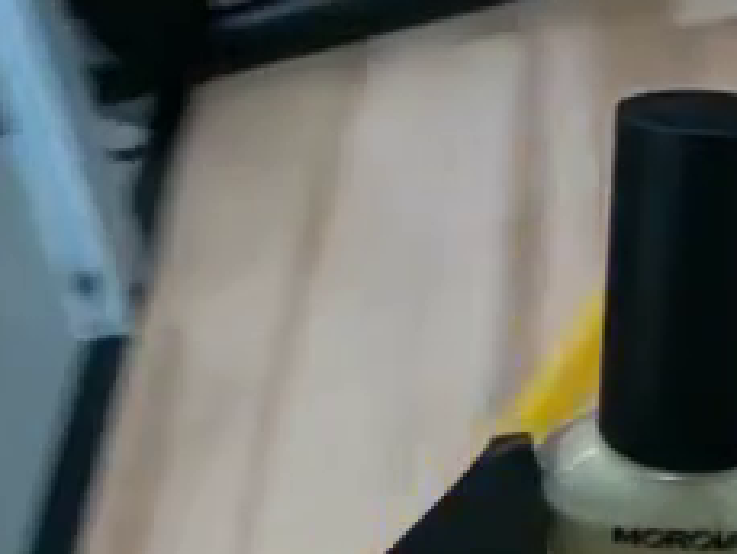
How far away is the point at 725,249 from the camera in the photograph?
79mm

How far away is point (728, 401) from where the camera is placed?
0.272ft

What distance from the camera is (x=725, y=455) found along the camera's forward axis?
0.084 m

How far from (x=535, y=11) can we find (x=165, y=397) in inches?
6.89

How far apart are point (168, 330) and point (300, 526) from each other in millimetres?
95

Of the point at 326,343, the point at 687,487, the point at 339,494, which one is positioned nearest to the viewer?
the point at 687,487

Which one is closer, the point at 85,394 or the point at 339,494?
the point at 339,494

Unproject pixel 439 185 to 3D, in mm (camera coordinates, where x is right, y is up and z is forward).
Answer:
(24, 29, 333)

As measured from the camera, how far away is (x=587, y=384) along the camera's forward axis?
0.213 m

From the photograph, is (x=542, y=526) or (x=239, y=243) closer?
(x=542, y=526)

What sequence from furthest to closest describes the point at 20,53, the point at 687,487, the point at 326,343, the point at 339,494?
1. the point at 20,53
2. the point at 326,343
3. the point at 339,494
4. the point at 687,487

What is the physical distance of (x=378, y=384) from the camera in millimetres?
304

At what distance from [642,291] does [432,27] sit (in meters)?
0.304

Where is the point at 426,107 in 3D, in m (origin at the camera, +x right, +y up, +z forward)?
(0.021, 0.056, 0.355)

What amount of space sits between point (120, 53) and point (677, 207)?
351 millimetres

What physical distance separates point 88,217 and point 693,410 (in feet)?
1.005

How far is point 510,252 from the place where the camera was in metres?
0.305

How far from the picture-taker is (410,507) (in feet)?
0.909

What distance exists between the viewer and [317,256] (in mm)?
343

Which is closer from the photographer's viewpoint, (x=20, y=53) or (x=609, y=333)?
(x=609, y=333)

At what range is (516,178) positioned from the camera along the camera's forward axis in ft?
1.045

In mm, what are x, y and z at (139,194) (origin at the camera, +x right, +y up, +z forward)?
(-80, 29, 401)

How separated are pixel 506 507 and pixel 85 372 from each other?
30.0cm
